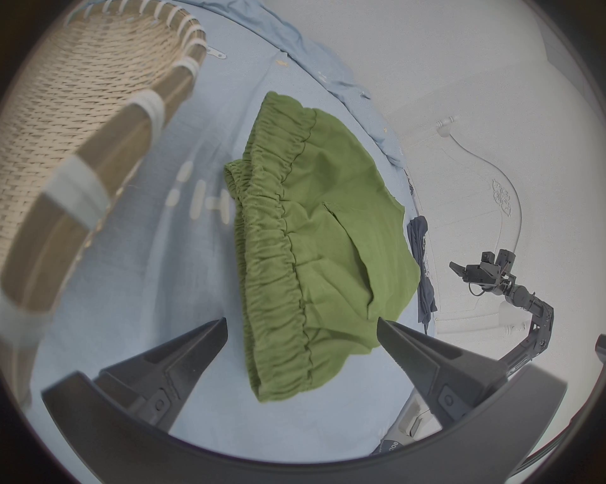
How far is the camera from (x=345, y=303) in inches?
4.20

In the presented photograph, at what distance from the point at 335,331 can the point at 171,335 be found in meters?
0.098

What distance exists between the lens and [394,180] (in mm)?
631

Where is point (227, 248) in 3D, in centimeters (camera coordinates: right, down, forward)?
(-5.0, 0.4, 10.4)

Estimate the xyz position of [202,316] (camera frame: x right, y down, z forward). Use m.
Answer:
(-0.059, 0.044, 0.082)

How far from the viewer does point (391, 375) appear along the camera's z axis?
0.238 metres

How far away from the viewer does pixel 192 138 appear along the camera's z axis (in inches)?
3.81

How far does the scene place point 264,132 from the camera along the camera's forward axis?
3.21 inches

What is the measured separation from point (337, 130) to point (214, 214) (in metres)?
0.107

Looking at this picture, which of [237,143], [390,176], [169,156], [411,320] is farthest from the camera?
[390,176]

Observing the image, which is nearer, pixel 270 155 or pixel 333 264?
pixel 270 155

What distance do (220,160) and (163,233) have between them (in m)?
0.071

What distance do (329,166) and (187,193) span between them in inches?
4.15

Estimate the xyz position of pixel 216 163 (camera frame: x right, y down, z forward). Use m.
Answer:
(-0.067, -0.061, 0.110)

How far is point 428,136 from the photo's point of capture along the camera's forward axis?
89.7 centimetres

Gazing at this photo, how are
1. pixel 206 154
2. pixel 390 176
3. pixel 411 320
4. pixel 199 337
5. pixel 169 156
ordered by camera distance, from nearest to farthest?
1. pixel 199 337
2. pixel 169 156
3. pixel 206 154
4. pixel 411 320
5. pixel 390 176

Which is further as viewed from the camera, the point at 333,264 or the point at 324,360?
the point at 333,264

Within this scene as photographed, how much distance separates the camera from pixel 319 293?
9.5 cm

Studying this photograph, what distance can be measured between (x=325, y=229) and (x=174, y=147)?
0.129 metres

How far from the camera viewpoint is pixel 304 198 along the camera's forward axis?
0.124 meters

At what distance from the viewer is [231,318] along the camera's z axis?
0.307ft

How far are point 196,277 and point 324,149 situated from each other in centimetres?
12.1
